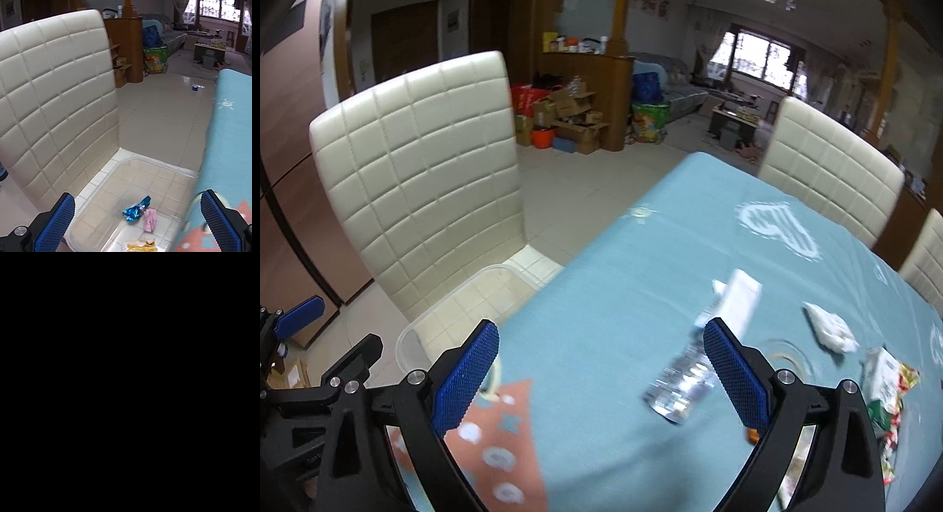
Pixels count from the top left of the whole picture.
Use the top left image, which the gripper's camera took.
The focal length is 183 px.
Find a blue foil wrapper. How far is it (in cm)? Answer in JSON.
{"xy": [135, 209], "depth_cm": 47.3}
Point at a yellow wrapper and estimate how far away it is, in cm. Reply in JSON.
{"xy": [139, 249], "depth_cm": 39.2}
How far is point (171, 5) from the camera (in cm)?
439.5
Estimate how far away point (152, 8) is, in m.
3.769
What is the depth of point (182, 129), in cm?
154.6
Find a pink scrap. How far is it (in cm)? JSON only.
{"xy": [150, 219], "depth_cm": 45.7}
